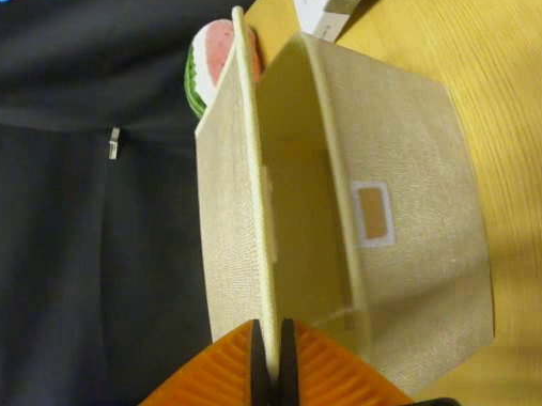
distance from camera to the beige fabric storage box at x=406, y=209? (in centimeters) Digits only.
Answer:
20.6
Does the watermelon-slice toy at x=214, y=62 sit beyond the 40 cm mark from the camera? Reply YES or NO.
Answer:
YES
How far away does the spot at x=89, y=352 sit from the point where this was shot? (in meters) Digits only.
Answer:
0.891
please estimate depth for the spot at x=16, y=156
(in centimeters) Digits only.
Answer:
94.3
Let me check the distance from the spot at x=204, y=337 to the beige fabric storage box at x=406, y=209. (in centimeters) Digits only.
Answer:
102.1
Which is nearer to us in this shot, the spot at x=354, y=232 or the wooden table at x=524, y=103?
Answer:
spot at x=354, y=232
